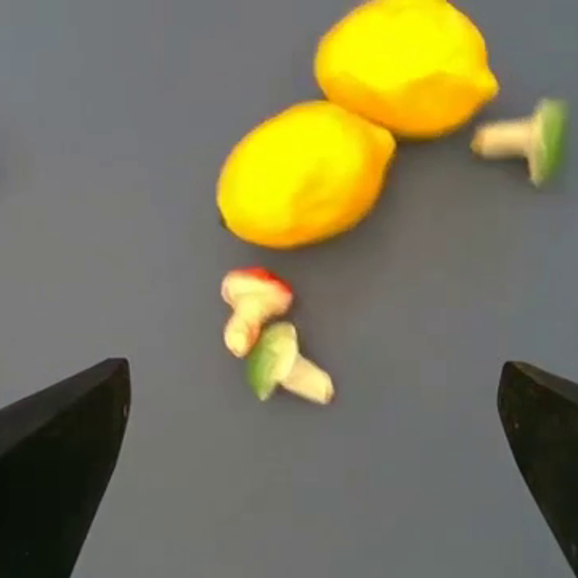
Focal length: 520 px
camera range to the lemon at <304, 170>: 18.8 cm
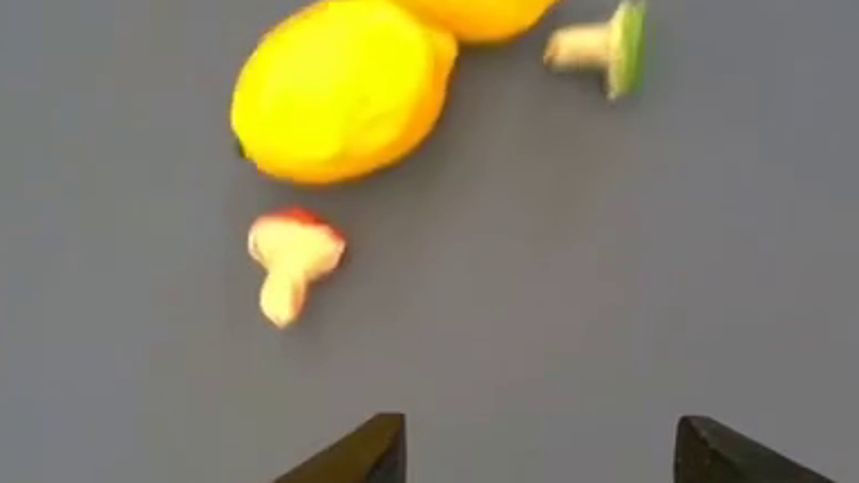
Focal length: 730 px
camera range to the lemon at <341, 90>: 20.7 cm
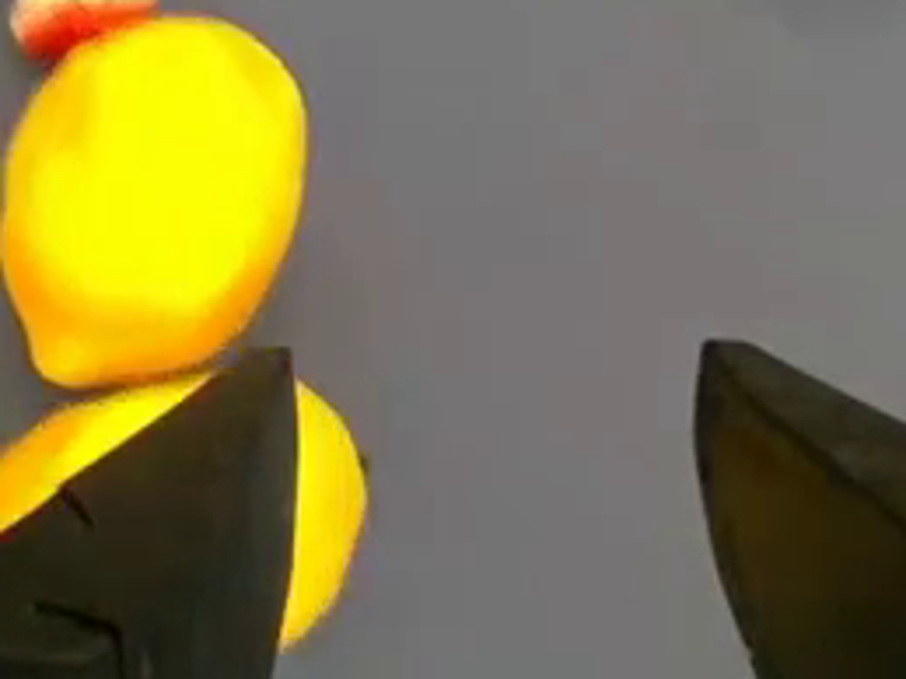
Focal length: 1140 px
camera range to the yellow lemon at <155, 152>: 18.6 cm
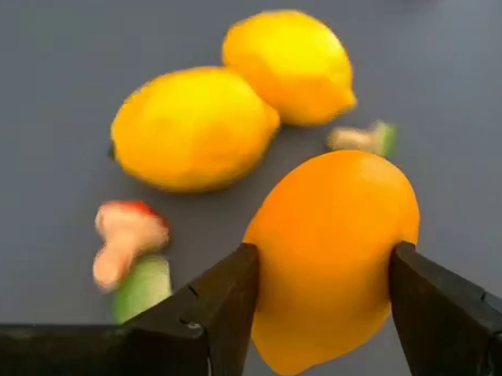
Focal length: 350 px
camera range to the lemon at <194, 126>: 13.5 cm
